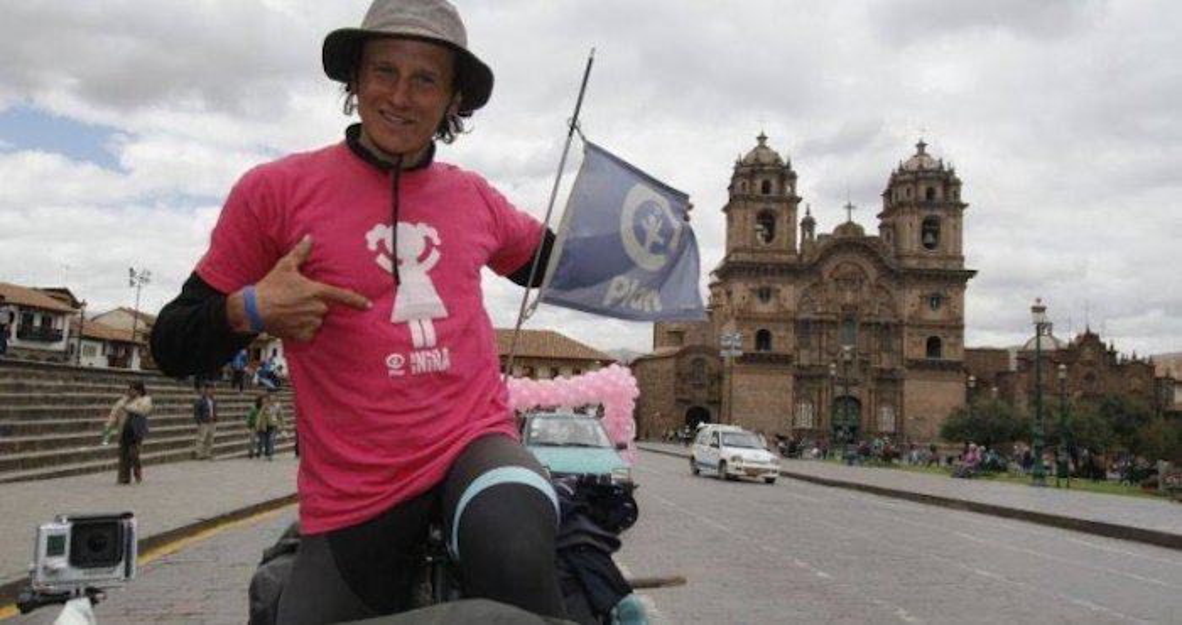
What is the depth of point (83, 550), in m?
2.264
